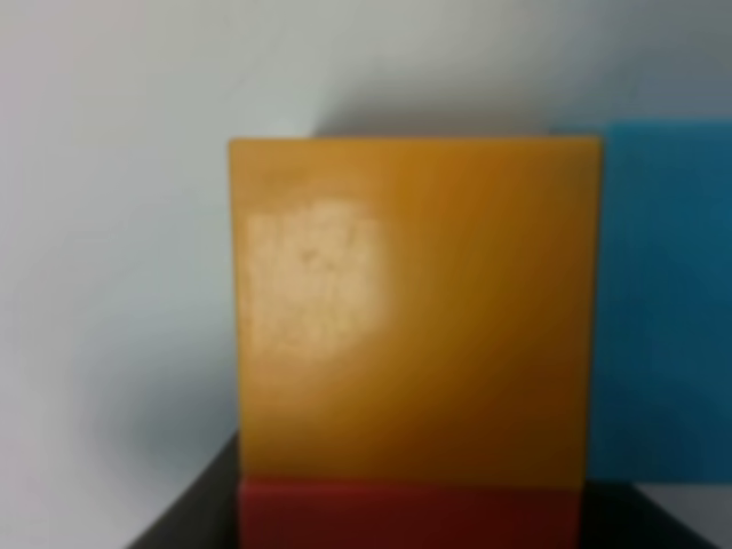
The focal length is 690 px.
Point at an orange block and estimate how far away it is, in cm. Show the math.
Location: (415, 271)
Opposite edges: (238, 313), (589, 313)
Size in the image = 589 - 238 = 351 px
True size ≈ 4.0 cm
Distance from the camera = focal length * true size / size in the image = 690 * 4.0 / 351 = 7.9 cm
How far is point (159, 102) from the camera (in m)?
0.11
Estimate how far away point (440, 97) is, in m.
0.10
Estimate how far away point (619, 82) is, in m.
0.10
